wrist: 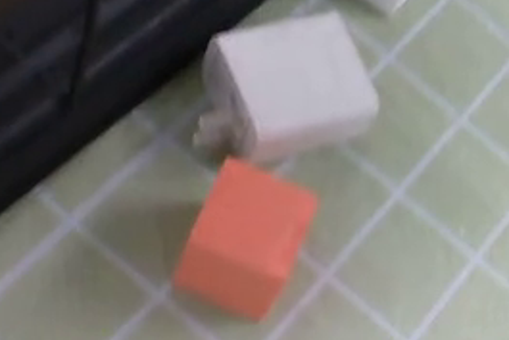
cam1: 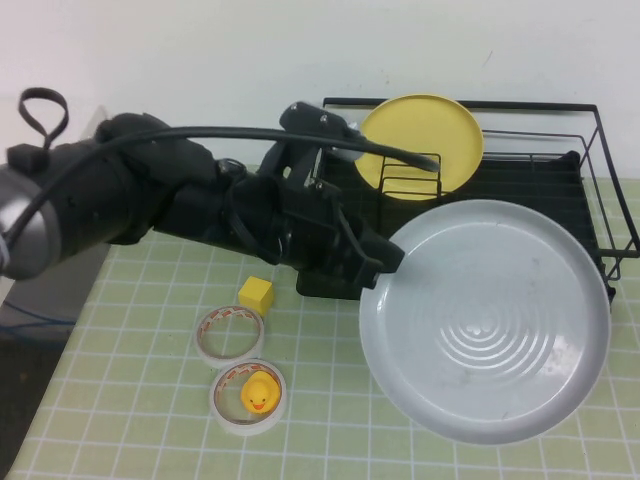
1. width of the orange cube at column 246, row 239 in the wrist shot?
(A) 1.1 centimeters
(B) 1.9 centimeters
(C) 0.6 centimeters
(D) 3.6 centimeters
D
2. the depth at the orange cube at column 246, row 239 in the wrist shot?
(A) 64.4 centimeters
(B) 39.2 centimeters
B
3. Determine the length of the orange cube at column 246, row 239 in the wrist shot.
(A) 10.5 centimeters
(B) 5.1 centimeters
B
